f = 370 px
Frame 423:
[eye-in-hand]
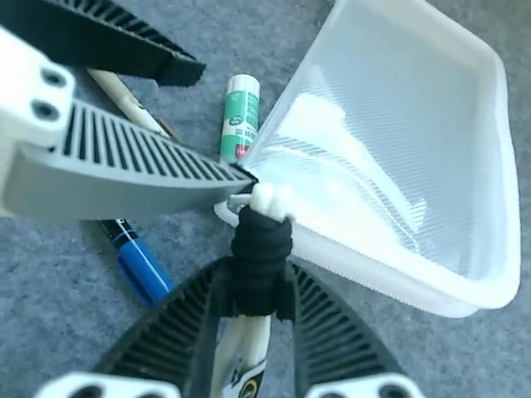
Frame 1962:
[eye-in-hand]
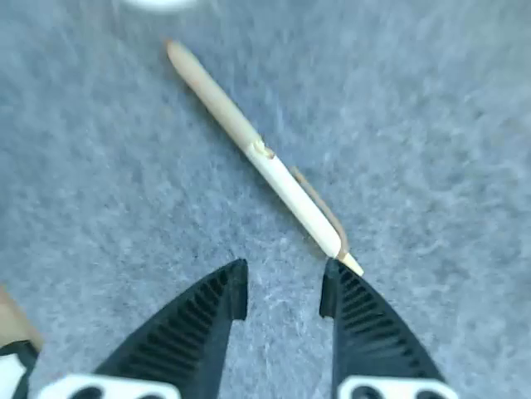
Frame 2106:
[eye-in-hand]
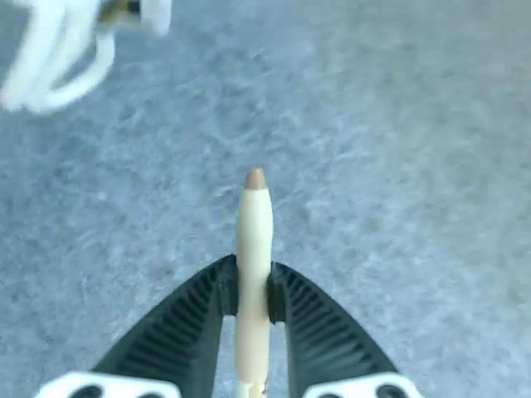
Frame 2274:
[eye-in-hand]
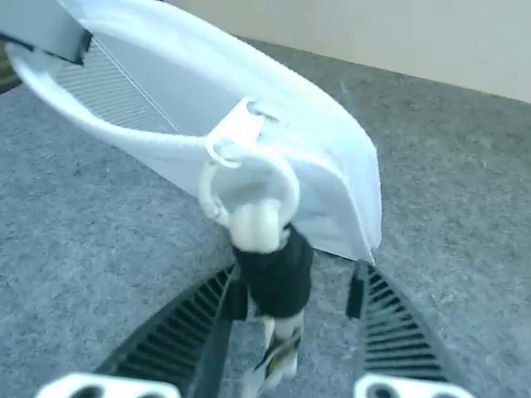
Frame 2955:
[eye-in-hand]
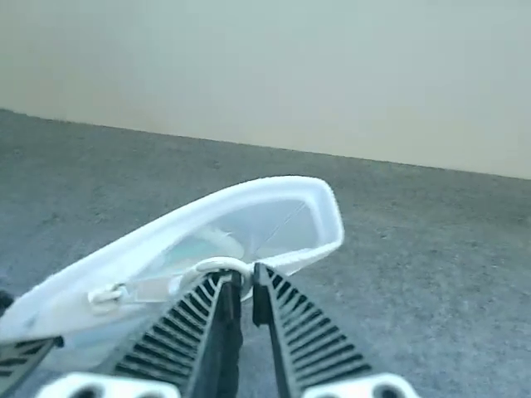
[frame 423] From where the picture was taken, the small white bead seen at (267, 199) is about 10.7 cm away.
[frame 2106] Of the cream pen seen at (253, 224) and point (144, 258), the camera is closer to the cream pen seen at (253, 224).
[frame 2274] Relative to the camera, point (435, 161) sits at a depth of 34.6 cm.
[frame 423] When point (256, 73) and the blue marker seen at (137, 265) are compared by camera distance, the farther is point (256, 73).
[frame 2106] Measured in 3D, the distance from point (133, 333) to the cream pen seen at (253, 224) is 4.4 cm.
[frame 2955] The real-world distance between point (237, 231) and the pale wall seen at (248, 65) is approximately 39.3 cm.
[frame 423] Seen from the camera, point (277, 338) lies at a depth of 17.5 cm.
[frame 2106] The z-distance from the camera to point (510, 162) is 24.2 cm.
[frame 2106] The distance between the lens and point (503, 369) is 23.9 cm.
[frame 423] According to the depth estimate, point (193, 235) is 18.9 cm from the camera.
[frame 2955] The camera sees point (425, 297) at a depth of 32.9 cm.
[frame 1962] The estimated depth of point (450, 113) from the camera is 17.9 cm.
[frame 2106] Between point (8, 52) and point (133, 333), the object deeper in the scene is point (8, 52).
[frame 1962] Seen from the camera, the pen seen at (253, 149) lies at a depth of 17.1 cm.
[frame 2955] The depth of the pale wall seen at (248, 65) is 49.4 cm.
